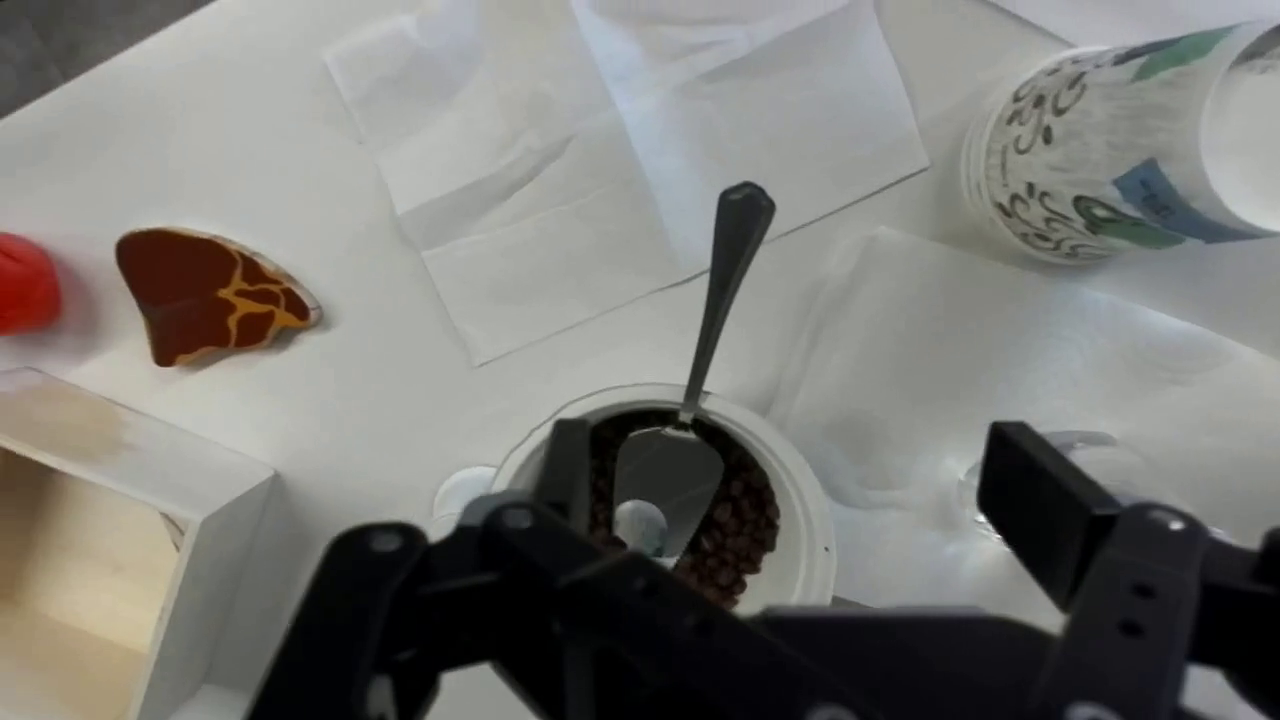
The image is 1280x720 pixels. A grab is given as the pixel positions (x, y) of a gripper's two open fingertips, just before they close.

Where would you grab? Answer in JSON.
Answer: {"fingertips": [[200, 203], [252, 371]]}

